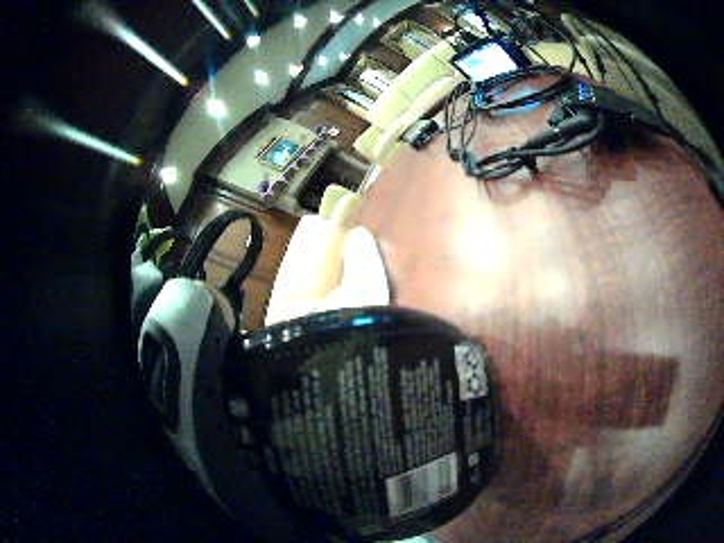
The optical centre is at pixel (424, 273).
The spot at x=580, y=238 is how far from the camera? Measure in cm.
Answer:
approx. 7.6 centimetres
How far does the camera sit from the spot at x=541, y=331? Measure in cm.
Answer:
approx. 7.4 centimetres
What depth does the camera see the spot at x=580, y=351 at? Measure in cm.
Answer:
approx. 5.6 centimetres
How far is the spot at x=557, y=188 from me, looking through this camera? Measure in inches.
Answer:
approx. 3.8 inches
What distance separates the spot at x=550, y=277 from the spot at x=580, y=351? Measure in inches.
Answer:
approx. 1.6 inches
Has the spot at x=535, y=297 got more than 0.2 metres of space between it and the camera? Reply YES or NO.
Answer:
NO
